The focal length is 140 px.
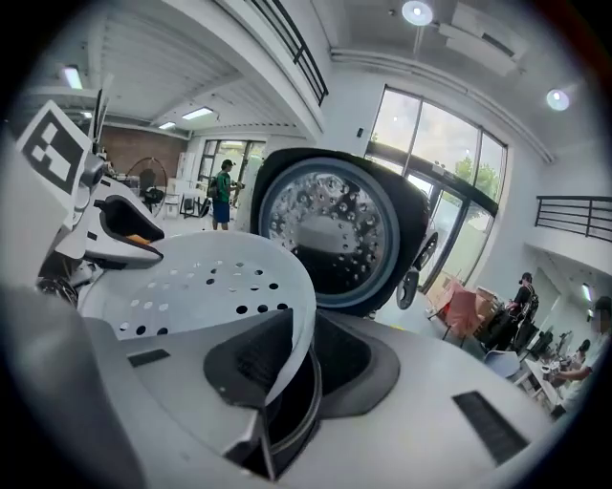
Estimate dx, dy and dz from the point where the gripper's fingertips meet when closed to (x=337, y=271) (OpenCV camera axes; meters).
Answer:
(0.055, -0.006, 0.111)

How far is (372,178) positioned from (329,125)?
3.58 meters

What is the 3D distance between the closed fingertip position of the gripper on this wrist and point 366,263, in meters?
0.13

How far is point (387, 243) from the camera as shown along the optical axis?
0.561ft

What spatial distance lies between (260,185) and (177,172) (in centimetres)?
699.2

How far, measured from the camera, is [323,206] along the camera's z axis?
21.1 cm

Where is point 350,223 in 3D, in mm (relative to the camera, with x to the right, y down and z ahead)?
(63, -25, 197)

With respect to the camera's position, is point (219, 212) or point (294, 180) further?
point (219, 212)

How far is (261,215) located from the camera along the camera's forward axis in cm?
26.4

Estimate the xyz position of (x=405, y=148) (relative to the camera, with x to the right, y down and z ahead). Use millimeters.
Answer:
(2160, -2009, 2429)

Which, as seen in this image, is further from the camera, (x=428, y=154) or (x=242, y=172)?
(x=242, y=172)

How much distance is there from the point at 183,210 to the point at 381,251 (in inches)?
193.72

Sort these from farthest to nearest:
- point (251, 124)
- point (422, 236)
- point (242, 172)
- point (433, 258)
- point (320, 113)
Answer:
point (242, 172)
point (251, 124)
point (433, 258)
point (320, 113)
point (422, 236)

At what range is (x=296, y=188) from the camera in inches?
8.67

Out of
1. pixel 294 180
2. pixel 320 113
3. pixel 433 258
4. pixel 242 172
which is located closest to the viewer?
pixel 294 180

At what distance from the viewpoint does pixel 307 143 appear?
2928mm

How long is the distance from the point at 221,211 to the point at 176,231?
114.3 centimetres

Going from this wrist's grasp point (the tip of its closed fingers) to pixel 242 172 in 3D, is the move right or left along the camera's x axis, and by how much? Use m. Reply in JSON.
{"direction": "left", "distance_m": 1.982}

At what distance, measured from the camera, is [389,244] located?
17.0cm

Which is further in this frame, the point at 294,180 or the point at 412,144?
the point at 412,144

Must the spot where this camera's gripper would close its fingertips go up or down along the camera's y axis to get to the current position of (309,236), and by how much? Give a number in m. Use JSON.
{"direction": "up", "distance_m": 0.061}

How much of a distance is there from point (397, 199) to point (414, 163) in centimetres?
357.3

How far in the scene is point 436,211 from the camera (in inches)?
97.16

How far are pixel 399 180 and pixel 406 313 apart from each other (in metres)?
2.66

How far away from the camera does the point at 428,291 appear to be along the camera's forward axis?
267.6 cm

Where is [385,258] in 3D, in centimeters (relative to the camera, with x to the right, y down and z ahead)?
(10.6, 2.2, 17.6)

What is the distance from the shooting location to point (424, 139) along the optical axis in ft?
7.30
